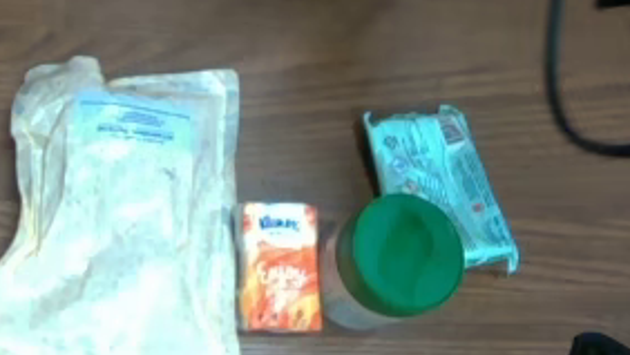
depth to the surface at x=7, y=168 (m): 0.43
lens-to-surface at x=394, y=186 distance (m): 0.50
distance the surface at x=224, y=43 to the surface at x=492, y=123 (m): 0.21
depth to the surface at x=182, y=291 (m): 0.43
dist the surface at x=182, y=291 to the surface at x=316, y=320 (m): 0.08
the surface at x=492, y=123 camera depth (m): 0.56
